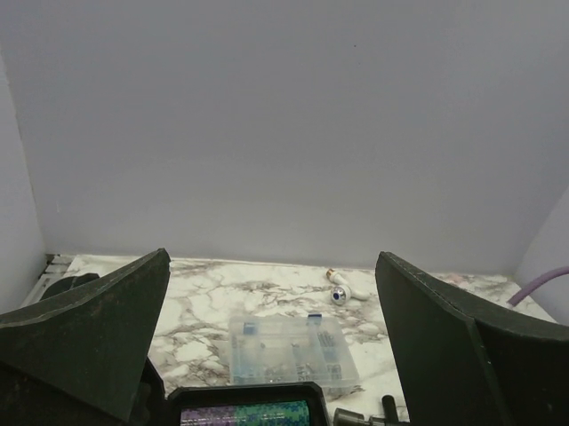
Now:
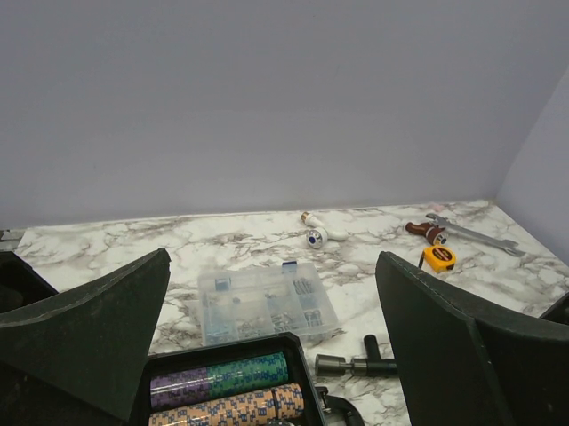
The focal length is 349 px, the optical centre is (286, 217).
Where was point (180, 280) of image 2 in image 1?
[210, 319]
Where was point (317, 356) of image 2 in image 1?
[337, 410]
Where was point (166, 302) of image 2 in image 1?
[196, 339]
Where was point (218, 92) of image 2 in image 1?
[266, 154]
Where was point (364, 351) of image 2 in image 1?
[382, 411]
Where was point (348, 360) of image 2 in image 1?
[366, 418]
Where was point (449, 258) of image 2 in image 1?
hidden
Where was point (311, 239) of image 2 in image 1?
[335, 295]
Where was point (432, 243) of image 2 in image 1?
hidden
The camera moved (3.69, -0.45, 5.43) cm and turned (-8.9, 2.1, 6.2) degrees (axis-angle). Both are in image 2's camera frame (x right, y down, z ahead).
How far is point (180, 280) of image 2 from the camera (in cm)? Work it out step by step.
Match in image 1: (210, 319)
Lens distortion: small
Without the rotation = (210, 319) rotated by (8.9, -2.1, -6.2) degrees = (208, 271)
Parallax in x = 208 − 180 = 28 px
Pixels from centre = 208 − 286 = -78 px
Depth = (focal length × move right − pixels from centre × move ahead) / parallax = (349 × 3.69 − (-78) × 5.43) / 28 = (1287.81 − (-423.54)) / 28 = 1711.35 / 28 = 61.1 cm
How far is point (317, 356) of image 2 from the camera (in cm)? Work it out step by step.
Match in image 1: (337, 410)
Lens distortion: small
Without the rotation = (337, 410) rotated by (8.9, -2.1, -6.2) degrees = (337, 338)
Parallax in x = 337 − 317 = 20 px
Pixels from centre = 337 − 286 = 51 px
Depth = (focal length × move right − pixels from centre × move ahead) / parallax = (349 × 3.69 − 51 × 5.43) / 20 = (1287.81 − 276.93) / 20 = 1010.88 / 20 = 50.5 cm
